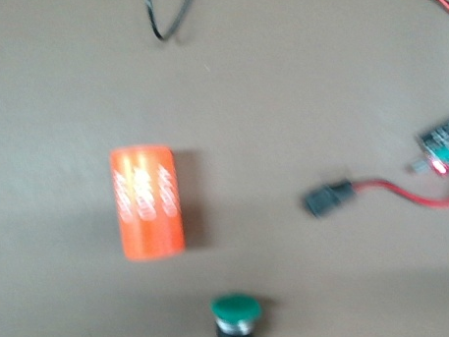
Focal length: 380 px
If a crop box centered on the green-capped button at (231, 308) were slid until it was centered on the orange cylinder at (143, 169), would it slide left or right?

left

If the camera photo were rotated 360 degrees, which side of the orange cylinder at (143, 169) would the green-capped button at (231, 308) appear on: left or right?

right

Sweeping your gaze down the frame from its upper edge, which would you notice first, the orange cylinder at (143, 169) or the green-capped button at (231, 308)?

the orange cylinder

